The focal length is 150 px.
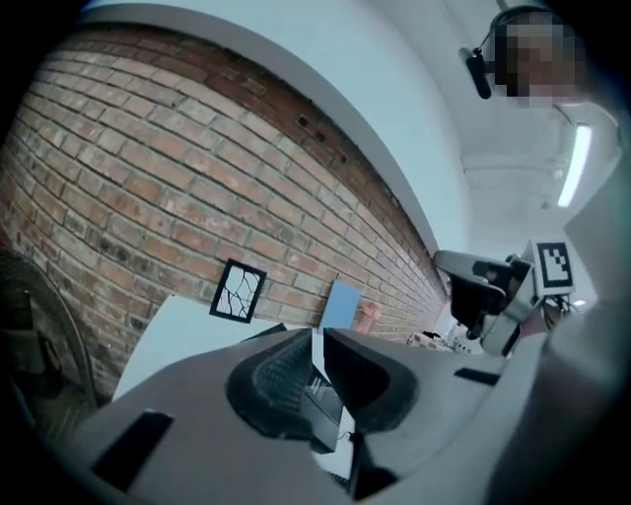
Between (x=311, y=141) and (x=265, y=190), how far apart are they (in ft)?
0.751

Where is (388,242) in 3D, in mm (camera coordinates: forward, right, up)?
(712, 373, 56)

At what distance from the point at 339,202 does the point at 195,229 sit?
0.448 meters

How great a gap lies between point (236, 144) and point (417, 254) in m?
1.161

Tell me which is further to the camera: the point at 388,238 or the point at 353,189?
the point at 388,238

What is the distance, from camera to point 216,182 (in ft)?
1.007

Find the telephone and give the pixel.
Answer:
[322, 415]

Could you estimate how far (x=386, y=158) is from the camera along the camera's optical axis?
0.447 metres

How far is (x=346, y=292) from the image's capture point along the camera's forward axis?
568 mm

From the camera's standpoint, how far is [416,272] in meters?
0.978

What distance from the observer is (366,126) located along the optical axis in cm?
36.3

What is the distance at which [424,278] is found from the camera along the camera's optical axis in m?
1.105

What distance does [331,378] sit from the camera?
9.0cm

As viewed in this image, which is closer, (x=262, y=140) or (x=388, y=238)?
(x=262, y=140)

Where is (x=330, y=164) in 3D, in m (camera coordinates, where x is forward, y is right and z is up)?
(0.464, 0.051, 0.306)

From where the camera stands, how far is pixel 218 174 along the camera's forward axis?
30.5 cm

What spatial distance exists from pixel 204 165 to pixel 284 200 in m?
0.231

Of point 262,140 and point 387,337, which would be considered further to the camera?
point 387,337
